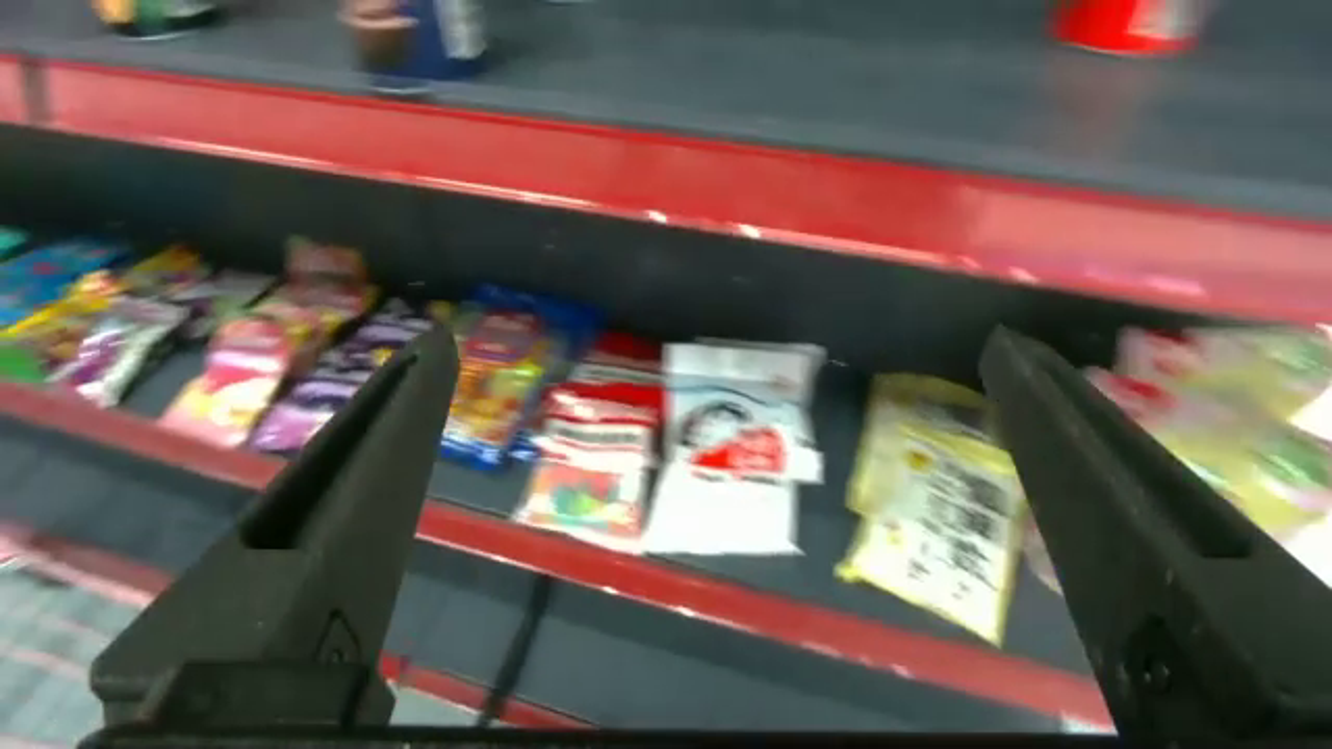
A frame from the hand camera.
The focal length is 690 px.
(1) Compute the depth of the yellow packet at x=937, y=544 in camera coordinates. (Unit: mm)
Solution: 608mm from the camera.
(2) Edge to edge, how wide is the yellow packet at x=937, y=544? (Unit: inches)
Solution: Close to 5.1in.
